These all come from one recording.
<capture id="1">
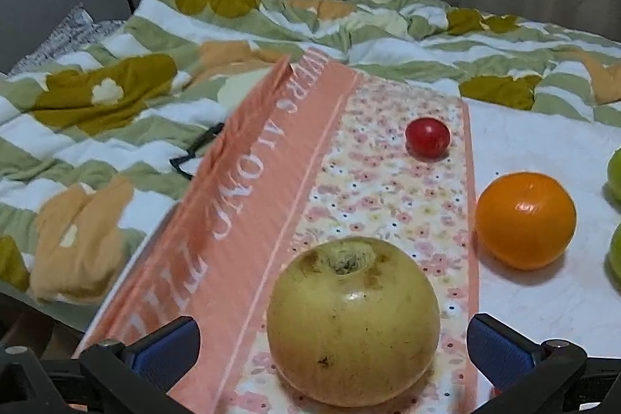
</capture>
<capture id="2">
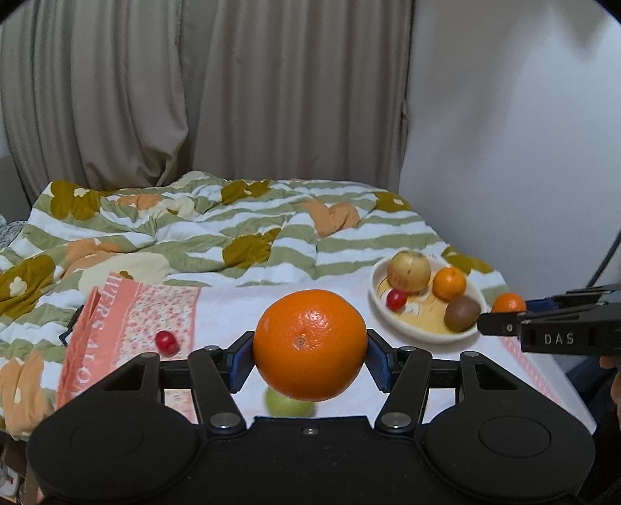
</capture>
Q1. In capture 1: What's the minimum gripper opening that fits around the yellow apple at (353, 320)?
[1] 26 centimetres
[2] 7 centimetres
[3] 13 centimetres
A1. [2] 7 centimetres

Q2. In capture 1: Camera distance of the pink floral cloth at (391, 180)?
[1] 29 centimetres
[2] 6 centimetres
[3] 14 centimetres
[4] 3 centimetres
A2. [1] 29 centimetres

